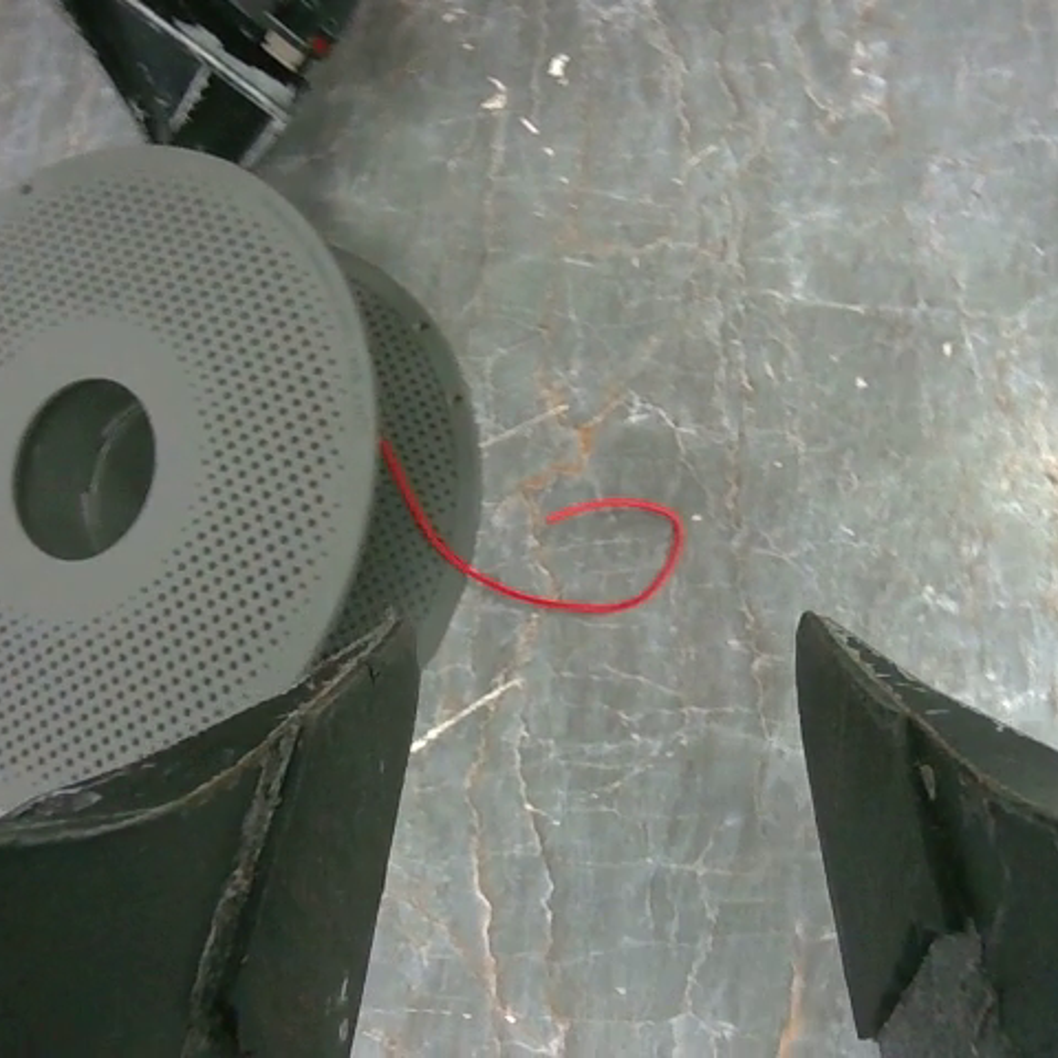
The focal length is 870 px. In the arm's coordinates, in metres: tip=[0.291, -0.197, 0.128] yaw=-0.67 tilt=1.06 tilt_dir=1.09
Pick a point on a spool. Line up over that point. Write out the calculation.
Spool: at (146, 530)
Going straight down, the gripper lands at: (733, 653)
Gap right in the image ~ -0.151 m
Gap up in the image ~ 0.035 m
Image right, in the arm's axes = (cos(yaw), sin(yaw)) = (cos(-0.67), sin(-0.67)) = (0.784, -0.621)
Image up, in the arm's axes = (-sin(yaw), cos(yaw)) = (0.621, 0.784)
Move = gap right * image right + gap up * image up = -0.151 * (0.784, -0.621) + 0.035 * (0.621, 0.784) = (-0.097, 0.121) m
Goal = tip + move = (0.291, -0.197) + (-0.097, 0.121) = (0.194, -0.076) m
Length of the move = sqrt((-0.097)**2 + 0.121**2) = 0.155 m
Lined up before the move (within 0.02 m)? 0.155 >= 0.02, so no
